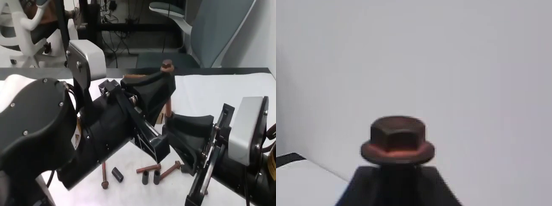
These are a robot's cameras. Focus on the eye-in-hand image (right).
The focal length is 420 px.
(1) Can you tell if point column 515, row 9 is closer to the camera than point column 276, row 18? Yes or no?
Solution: yes
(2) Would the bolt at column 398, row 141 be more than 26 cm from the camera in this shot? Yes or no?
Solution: no
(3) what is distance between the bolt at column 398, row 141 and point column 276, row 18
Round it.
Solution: The straight-line distance between the bolt at column 398, row 141 and point column 276, row 18 is 82 cm.
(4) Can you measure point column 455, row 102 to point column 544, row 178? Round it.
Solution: The estimated distance from point column 544, row 178 to point column 455, row 102 is 18 cm.
